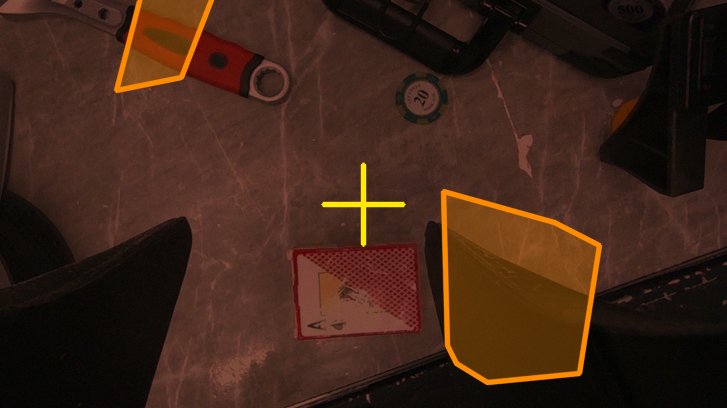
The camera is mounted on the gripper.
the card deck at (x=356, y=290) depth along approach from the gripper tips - 5cm.
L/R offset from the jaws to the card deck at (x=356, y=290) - Right: 3cm.
